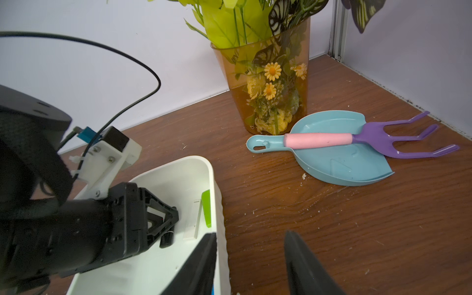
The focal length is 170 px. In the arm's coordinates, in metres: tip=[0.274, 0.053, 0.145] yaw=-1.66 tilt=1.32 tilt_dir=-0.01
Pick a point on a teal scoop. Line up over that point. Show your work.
Teal scoop: pixel (340, 163)
Spot straight below the gripper: (281, 291)
Offset right in the image ≈ 0.113 m
Offset up in the image ≈ 0.140 m
Image right, in the arm's axes = (cos(yaw), sin(yaw)) = (cos(-1.66), sin(-1.66)) = (-0.089, -0.996)
Image up, in the arm's axes = (-sin(yaw), cos(yaw)) = (0.996, -0.089)
Move = offset right × image right + offset up × image up = 0.113 × (-0.089, -0.996) + 0.140 × (0.996, -0.089) = (0.129, -0.125) m
Target = tip + move = (0.274, 0.053) + (0.129, -0.125) = (0.403, -0.072) m
Distance to move = √(0.129² + (-0.125)²) = 0.180 m
Lined up to begin with (within 0.02 m)? 0.180 ≥ 0.02, so no
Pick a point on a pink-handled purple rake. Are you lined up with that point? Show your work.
Pink-handled purple rake: pixel (370, 138)
Spot straight below the gripper: (281, 291)
Offset right in the image ≈ 0.167 m
Offset up in the image ≈ 0.165 m
Image right, in the arm's axes = (cos(yaw), sin(yaw)) = (cos(-1.66), sin(-1.66)) = (-0.089, -0.996)
Image up, in the arm's axes = (-sin(yaw), cos(yaw)) = (0.996, -0.089)
Move = offset right × image right + offset up × image up = 0.167 × (-0.089, -0.996) + 0.165 × (0.996, -0.089) = (0.149, -0.181) m
Target = tip + move = (0.274, 0.053) + (0.149, -0.181) = (0.423, -0.128) m
Distance to move = √(0.149² + (-0.181)²) = 0.234 m
Lined up (within 0.02 m)? 0.234 ≥ 0.02, so no
